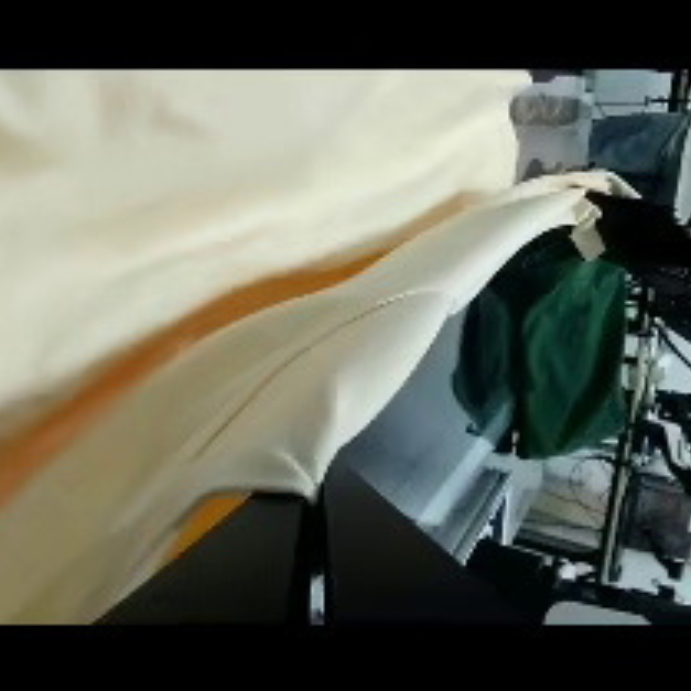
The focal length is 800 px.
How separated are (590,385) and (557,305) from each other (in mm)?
155

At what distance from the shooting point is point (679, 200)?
2.306 metres

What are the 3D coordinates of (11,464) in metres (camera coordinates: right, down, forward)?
(-0.116, 0.041, 0.271)

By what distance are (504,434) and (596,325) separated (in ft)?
0.607

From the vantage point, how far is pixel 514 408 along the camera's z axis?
1012mm

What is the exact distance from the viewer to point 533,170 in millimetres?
937

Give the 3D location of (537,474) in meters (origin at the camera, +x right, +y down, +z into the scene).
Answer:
(0.299, 0.202, 1.251)

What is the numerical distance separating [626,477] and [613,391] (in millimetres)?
2053

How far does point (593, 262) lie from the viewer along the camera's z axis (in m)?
0.953

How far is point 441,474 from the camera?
2.520 feet

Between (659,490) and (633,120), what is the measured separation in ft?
4.902

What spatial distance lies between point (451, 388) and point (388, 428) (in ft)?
0.507

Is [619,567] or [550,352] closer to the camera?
[550,352]

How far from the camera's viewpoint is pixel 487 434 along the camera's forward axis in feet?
2.988

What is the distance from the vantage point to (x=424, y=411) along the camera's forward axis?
2.316 feet

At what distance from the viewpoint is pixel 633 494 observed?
315.8 centimetres

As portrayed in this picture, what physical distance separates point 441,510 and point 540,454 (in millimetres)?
326

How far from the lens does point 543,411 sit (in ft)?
3.383

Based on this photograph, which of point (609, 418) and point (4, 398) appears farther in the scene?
point (609, 418)

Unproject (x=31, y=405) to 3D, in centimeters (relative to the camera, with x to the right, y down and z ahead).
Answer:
(-11.0, 2.1, 27.5)

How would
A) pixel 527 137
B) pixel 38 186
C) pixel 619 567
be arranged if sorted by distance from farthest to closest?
1. pixel 619 567
2. pixel 527 137
3. pixel 38 186

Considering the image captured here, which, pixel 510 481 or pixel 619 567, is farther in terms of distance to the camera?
pixel 619 567

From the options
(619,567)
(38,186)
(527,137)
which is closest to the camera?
(38,186)
